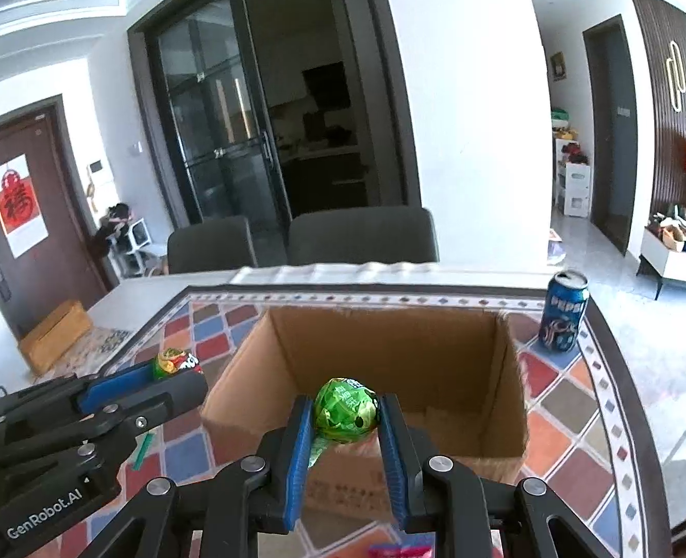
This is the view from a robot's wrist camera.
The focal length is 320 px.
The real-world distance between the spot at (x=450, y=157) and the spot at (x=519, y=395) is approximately 124.1 cm.
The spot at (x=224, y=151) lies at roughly 165.4 cm from the camera.
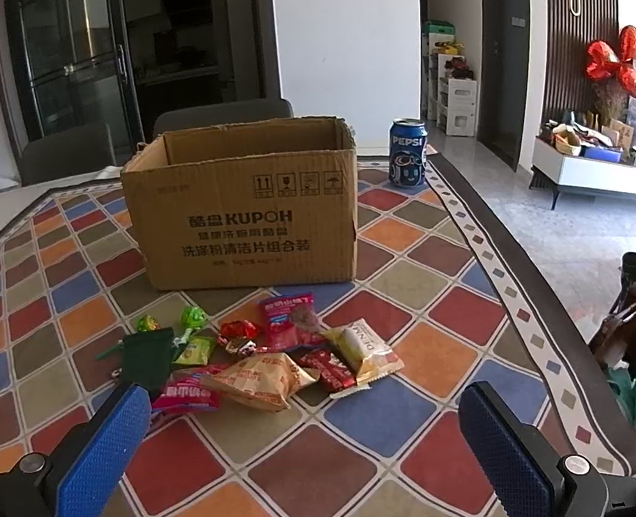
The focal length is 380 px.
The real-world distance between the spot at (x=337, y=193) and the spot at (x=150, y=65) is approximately 371.4 cm.
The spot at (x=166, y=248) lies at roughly 37.2 cm from the camera.
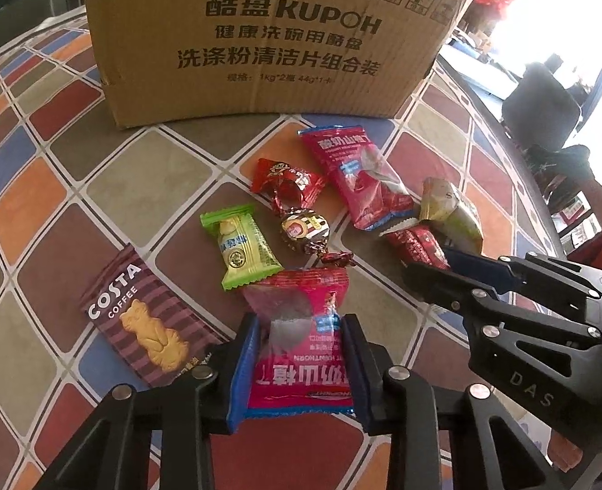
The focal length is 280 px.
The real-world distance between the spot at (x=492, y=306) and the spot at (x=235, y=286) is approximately 11.5 cm.
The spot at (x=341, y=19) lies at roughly 11.9 cm from the camera.
